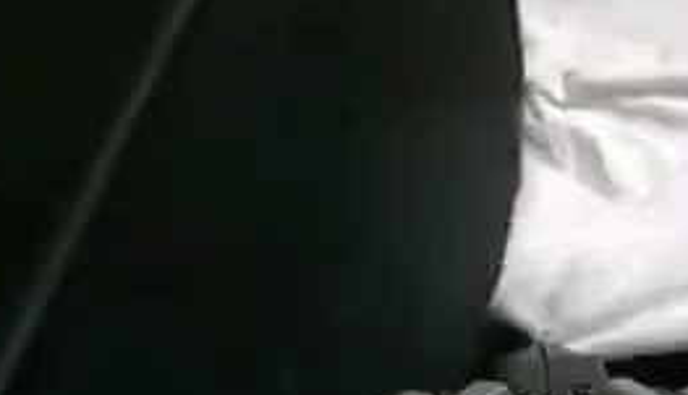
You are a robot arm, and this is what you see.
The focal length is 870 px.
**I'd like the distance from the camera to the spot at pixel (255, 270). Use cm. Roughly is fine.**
32 cm

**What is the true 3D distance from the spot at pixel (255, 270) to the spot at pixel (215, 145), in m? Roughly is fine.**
0.09 m

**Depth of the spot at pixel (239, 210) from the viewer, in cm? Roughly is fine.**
35 cm

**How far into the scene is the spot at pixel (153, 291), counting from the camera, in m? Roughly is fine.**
0.33 m

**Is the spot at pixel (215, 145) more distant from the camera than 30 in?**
no

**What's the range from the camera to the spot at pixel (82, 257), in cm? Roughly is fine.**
36 cm

